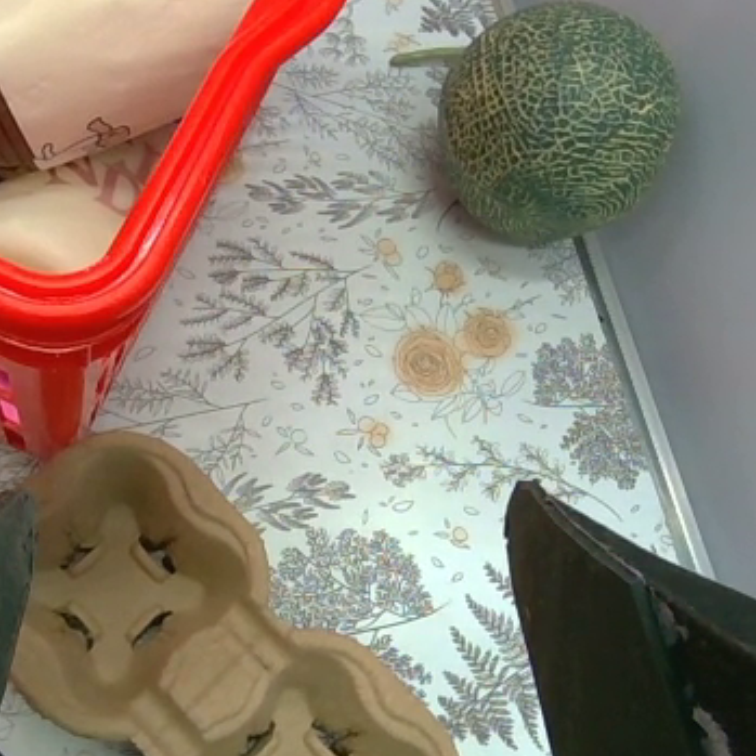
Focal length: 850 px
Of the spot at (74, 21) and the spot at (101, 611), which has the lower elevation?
The spot at (101, 611) is lower.
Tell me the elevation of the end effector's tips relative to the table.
The drop is 25.3cm.
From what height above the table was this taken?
It's 39.7cm up.
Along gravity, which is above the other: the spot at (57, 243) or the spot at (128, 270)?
It's the spot at (128, 270).
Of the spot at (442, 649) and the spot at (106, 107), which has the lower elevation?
The spot at (442, 649) is lower.
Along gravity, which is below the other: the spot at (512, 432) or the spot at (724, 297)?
It's the spot at (512, 432).
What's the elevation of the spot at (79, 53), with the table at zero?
It's 17.1cm up.
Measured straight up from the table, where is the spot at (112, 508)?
Its height is 3.1cm.
